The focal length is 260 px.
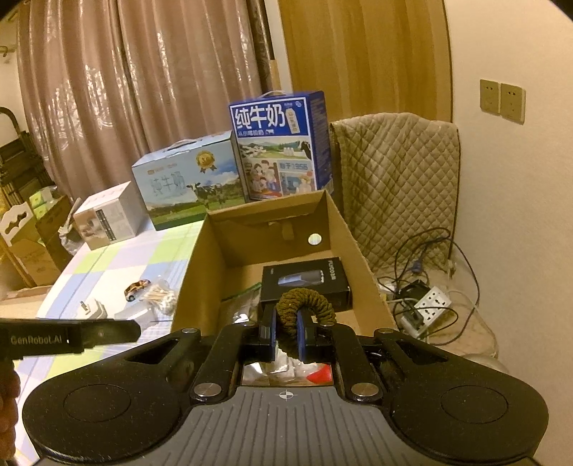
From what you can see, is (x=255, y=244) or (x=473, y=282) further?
(x=473, y=282)

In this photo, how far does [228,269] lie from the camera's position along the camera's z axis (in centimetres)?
51.0

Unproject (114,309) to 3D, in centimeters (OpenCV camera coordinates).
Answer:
(-35.9, 12.7, 47.0)

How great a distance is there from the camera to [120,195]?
635 millimetres

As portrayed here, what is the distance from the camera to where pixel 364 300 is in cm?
31.3

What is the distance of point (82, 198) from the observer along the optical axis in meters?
1.520

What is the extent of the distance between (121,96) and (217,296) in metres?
1.514

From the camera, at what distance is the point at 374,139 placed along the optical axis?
66.0cm

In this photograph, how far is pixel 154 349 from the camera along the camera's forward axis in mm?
76

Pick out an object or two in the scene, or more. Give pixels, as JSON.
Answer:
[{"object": "black box", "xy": [304, 283]}]

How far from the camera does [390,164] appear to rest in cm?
68.7

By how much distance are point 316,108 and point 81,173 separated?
1.755 metres

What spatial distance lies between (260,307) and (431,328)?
1.758 feet

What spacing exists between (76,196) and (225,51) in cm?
143.7

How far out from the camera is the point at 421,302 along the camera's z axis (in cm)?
65.7

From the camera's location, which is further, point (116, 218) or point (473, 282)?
point (473, 282)

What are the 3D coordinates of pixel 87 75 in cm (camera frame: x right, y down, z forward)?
(-123.9, -107.9, 106.0)
